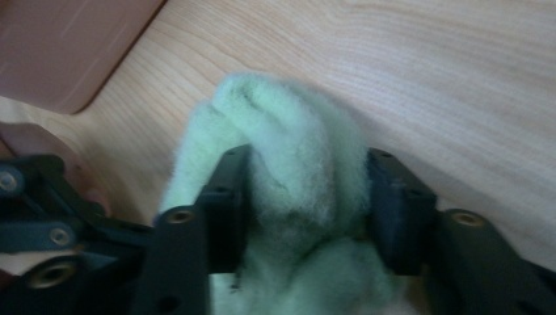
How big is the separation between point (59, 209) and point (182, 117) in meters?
0.094

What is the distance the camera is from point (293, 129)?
0.087m

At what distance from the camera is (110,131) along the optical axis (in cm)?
19.4

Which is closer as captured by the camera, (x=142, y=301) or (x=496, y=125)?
(x=142, y=301)

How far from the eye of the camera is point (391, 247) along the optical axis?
0.073 metres

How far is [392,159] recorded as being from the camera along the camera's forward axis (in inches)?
3.34

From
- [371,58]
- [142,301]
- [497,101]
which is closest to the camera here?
[142,301]

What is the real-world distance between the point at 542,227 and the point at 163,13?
0.784ft

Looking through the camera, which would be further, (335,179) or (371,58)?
(371,58)

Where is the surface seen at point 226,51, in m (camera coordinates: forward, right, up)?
(0.166, -0.030, 0.061)

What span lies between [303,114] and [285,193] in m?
0.026

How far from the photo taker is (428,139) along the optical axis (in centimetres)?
10.5

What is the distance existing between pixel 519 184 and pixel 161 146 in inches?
6.50

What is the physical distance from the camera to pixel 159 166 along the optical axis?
0.164 meters

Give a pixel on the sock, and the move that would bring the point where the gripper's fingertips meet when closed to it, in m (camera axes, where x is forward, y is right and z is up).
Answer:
(289, 131), offset (-0.025, -0.005, 0.014)

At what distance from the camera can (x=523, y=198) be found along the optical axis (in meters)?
0.088

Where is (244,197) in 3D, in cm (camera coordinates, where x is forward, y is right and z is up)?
(8.2, -0.9, -1.2)

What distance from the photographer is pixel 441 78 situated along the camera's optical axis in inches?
4.29
